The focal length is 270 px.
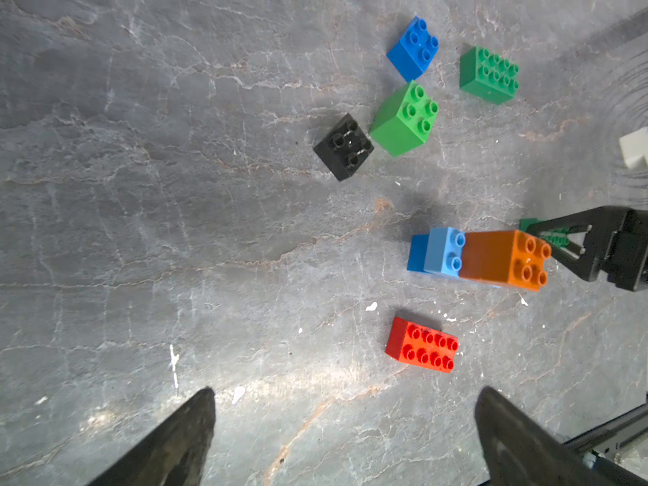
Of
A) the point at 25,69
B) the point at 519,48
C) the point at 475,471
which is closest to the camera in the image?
the point at 25,69

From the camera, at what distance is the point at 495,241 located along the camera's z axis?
0.556 ft

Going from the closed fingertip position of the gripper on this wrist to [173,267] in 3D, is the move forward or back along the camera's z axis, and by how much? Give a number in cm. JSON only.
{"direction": "forward", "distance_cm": 7.9}

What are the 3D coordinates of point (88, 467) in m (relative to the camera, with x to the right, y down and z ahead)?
(-0.129, 0.116, 0.158)

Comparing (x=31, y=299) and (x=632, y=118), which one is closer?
(x=31, y=299)

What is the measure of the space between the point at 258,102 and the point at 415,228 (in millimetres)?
162

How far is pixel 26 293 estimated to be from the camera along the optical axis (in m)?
0.149

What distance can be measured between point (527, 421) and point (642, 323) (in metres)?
0.671

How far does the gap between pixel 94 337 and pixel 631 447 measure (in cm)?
76.8

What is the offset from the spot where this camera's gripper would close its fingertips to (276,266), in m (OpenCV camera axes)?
(-0.040, -0.035, 0.103)

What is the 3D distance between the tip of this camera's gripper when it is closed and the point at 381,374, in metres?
0.156

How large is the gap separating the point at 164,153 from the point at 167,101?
30 mm

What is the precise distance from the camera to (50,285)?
0.499 ft

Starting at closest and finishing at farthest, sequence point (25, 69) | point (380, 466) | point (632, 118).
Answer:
point (25, 69)
point (380, 466)
point (632, 118)

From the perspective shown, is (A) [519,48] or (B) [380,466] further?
(A) [519,48]

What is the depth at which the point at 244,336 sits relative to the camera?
18.9 centimetres

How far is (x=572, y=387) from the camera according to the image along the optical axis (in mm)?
362

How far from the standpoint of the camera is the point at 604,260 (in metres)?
0.229

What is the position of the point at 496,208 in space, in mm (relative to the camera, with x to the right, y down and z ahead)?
(195, -36, 294)

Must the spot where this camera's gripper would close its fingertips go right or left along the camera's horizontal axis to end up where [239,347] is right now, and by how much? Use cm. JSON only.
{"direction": "left", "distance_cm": 6.3}

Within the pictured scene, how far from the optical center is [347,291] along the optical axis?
0.722 ft

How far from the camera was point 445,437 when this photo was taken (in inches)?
10.38

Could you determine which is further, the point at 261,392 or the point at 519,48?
the point at 519,48

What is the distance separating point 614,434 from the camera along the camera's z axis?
399 mm

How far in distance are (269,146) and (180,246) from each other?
0.086 meters

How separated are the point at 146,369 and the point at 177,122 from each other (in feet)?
0.462

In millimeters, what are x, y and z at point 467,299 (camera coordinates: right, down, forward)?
(152, 56, 276)
